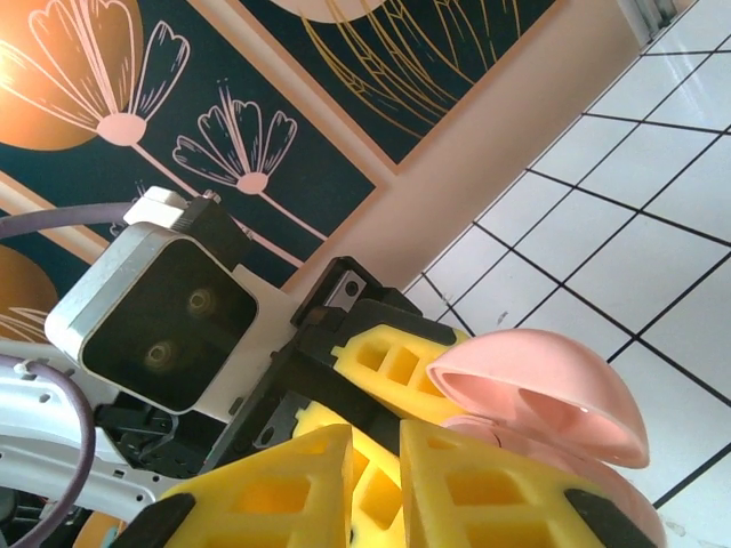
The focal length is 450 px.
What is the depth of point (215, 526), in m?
0.057
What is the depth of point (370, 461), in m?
0.115
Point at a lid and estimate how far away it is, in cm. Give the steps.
Location: (533, 381)
Edges: (450, 349), (643, 423)
Size in the image = sqrt((643 - 450)**2 + (423 - 349)**2) = 207 px
Real size ~ 3.7 cm
Depth = focal length * real size / size in the image = 450 * 3.7 / 207 = 8.0 cm
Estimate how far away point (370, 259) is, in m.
0.702
